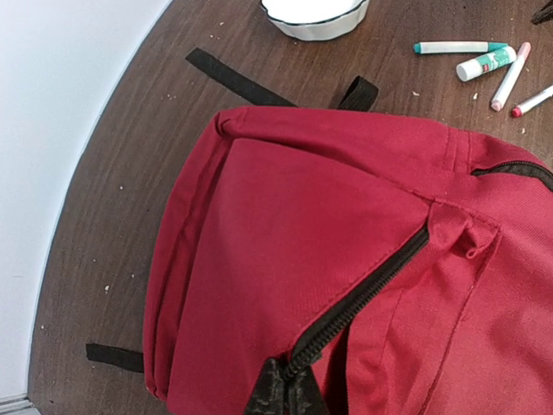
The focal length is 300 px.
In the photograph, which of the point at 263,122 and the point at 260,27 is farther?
the point at 260,27

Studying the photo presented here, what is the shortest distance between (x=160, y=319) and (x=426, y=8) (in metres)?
0.461

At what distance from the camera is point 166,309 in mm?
228

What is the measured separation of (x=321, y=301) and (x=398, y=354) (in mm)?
102

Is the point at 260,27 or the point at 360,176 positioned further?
the point at 260,27

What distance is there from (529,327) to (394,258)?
0.125m

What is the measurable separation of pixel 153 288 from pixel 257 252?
137mm

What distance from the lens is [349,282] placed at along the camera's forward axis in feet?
0.372

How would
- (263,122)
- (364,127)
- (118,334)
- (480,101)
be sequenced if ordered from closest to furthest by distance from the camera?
(364,127) → (263,122) → (480,101) → (118,334)

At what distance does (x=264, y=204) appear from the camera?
164mm

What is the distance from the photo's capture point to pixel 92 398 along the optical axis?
0.328 m

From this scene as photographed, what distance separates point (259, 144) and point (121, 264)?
0.268 metres

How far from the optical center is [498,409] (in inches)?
5.15

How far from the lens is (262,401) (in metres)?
0.065

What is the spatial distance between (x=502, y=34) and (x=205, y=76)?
39.7 centimetres

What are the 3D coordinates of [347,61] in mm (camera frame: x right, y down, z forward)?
(81, -169, 313)

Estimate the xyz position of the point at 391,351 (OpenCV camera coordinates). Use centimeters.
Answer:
(7.4, 9.2, 16.9)

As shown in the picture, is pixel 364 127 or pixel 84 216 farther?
pixel 84 216

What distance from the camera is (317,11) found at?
1.013 feet

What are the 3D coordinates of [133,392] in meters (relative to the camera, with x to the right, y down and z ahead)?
(-0.188, 0.238, 0.309)

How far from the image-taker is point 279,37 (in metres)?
0.350

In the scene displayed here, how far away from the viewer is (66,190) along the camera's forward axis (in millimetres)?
423

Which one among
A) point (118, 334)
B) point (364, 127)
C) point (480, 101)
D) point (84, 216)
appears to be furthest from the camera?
point (84, 216)
